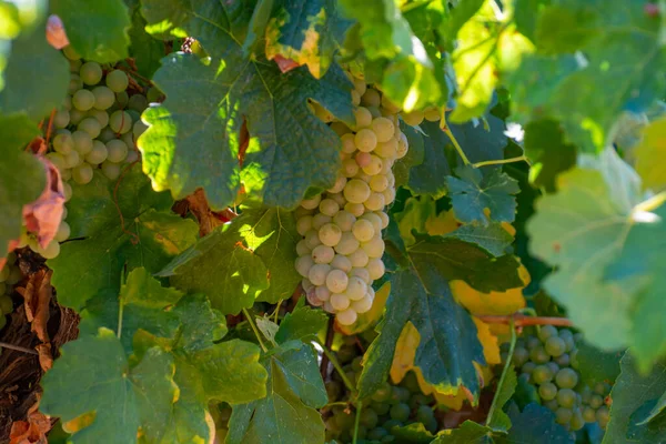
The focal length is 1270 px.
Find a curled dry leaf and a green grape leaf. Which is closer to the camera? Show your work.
Curled dry leaf: pixel (46, 208), depth ≈ 74.6 cm
Green grape leaf: pixel (115, 235), depth ≈ 91.3 cm
Compare the depths: 74.6 < 91.3
Closer to the camera: curled dry leaf
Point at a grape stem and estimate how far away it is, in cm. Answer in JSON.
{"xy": [503, 372], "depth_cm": 113.2}
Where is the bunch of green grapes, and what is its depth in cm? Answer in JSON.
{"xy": [351, 209], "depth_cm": 87.7}
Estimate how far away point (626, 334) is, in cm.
61.4
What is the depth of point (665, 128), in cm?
64.8
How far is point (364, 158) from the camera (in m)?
0.86
